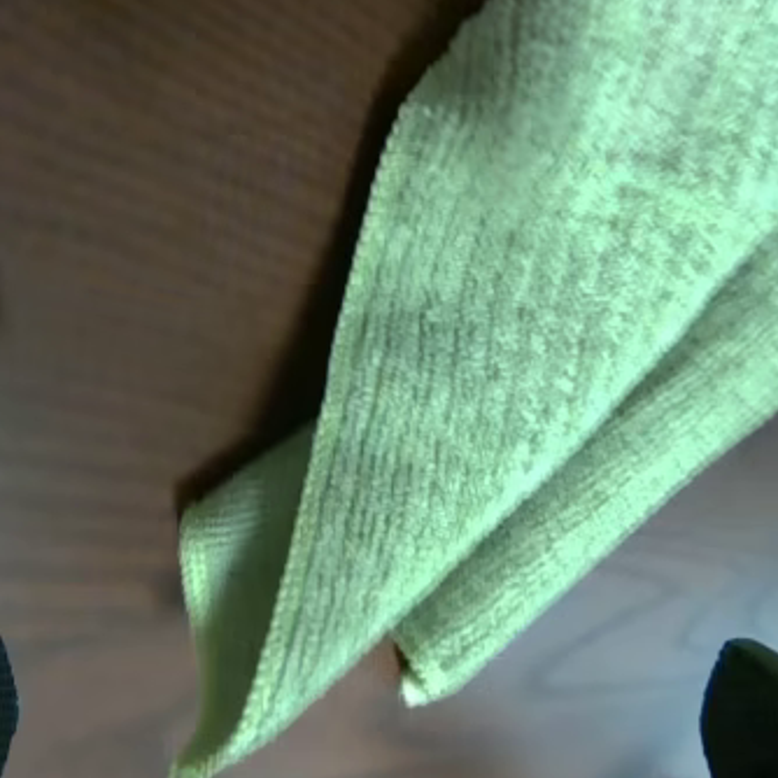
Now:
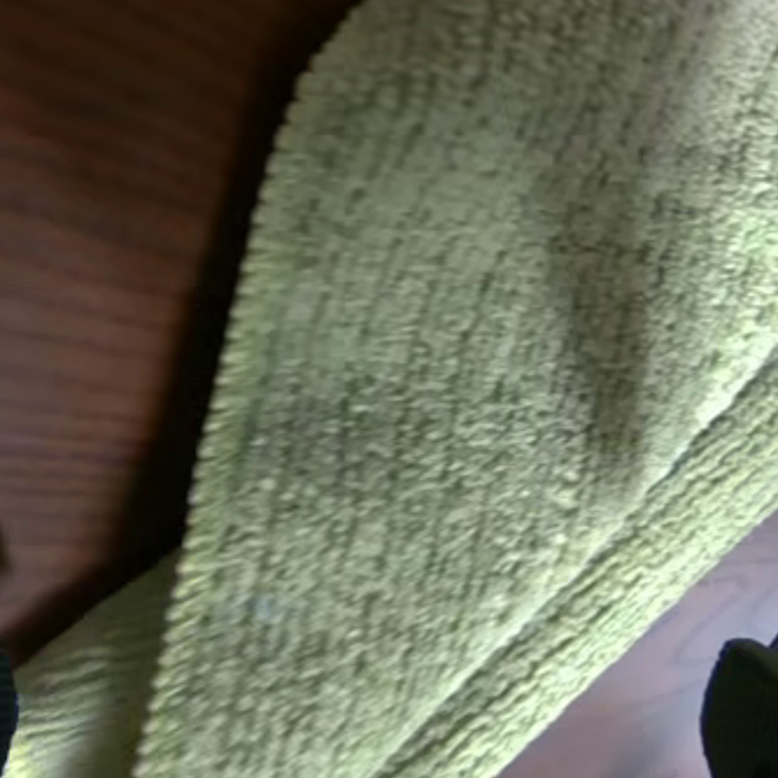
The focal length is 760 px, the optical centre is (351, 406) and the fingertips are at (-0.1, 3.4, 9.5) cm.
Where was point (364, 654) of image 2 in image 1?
[436, 481]
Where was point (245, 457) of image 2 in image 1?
[362, 344]
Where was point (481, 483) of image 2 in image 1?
[511, 374]
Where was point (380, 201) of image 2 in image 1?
[448, 183]
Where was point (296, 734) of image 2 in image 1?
[392, 531]
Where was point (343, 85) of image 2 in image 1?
[427, 110]
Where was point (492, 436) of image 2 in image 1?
[518, 343]
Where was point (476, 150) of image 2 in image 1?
[506, 150]
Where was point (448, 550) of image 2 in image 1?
[490, 416]
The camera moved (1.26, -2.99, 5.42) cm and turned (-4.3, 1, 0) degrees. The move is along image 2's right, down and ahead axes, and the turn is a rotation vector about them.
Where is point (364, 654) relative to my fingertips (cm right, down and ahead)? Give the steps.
Match in image 1: (436, 481)
Lens distortion: small
With the camera's turn undone = (436, 481) rotated by (4.3, -1, 0) degrees = (422, 424)
Shift in y = 424 - 654 = -230 px
Pixels from centre = 424 - 406 = 18 px
Depth = (focal length * move down - pixels from centre * move ahead) / shift = (760 * (-2.99) - 18 * 5.42) / (-230) = (-2272.4 - 97.56) / (-230) = -2369.96 / (-230) = 10.3 cm
Right of the camera = (x - centre x) * depth / focal length = (364 - 351) * 10.3 / 760 = 0.2 cm
Down from the camera = (y - centre y) * depth / focal length = (654 - 406) * 10.3 / 760 = 3.4 cm
Offset = (right, down, depth) - fingertips = (0.2, 3.4, 10.3) - (-0.1, 3.4, 9.5) = (0.3, 0.0, 0.8) cm
Is that point where the fingertips would close? maybe
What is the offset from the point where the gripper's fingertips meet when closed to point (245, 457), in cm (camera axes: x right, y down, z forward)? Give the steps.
Match in image 1: (362, 344)
Lens distortion: small
With the camera's turn undone = (362, 344) rotated by (4.3, -1, 0) degrees = (349, 286)
Shift in y = 286 - 457 = -171 px
Pixels from centre = 286 - 406 = -120 px
Depth = (focal length * move down - pixels from centre * move ahead) / shift = (760 * (-2.99) - (-120) * 5.42) / (-171) = (-2272.4 - (-650.4)) / (-171) = -1622 / (-171) = 9.5 cm
Right of the camera = (x - centre x) * depth / focal length = (245 - 351) * 9.5 / 760 = -1.3 cm
Down from the camera = (y - centre y) * depth / focal length = (457 - 406) * 9.5 / 760 = 0.6 cm
Offset = (right, down, depth) - fingertips = (-1.3, 0.6, 9.5) - (-0.1, 3.4, 9.5) = (-1.2, -2.8, 0.0) cm
Is that point where the fingertips would close? no
